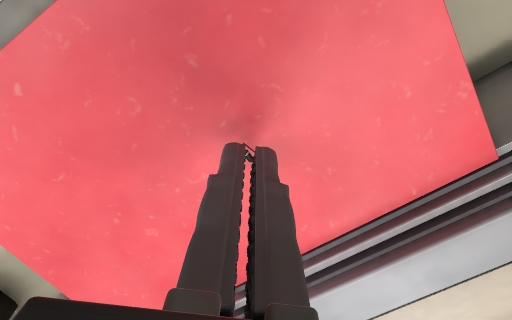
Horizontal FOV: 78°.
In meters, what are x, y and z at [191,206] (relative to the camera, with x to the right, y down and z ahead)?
(-0.045, 0.032, 0.220)

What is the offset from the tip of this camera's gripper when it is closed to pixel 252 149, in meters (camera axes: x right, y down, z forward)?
(0.002, -0.006, 0.026)

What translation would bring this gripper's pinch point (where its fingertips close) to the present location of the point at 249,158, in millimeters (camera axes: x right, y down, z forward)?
(0, 0, 19)

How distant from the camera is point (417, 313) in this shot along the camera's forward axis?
23.0cm

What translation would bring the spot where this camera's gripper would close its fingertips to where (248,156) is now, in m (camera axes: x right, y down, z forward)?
(0.000, -0.002, 0.019)

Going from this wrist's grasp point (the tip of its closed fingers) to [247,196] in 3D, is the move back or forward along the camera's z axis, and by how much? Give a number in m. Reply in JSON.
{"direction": "forward", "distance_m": 0.048}

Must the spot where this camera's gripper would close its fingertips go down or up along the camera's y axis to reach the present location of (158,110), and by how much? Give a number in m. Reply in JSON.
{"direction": "up", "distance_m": 0.029}

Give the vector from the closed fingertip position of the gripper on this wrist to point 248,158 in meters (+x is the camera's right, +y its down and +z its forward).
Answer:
(0.000, 0.000, 0.019)

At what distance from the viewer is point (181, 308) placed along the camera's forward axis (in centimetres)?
6.8

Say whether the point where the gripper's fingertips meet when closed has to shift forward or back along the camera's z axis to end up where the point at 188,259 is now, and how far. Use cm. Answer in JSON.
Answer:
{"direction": "back", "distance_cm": 8.3}

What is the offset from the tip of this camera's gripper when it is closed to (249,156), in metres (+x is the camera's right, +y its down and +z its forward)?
(0.000, -0.002, 0.019)

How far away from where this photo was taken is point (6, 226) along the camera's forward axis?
226 millimetres

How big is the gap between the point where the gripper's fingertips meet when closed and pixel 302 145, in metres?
0.047

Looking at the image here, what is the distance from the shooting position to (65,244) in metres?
0.234

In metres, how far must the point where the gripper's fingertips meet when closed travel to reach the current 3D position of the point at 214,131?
0.039

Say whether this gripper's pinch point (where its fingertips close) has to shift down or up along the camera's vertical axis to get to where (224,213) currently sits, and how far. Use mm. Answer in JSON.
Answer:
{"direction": "down", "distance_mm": 18}

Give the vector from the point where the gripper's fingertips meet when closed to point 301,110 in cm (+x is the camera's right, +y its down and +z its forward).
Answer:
(3.1, -2.9, 2.2)
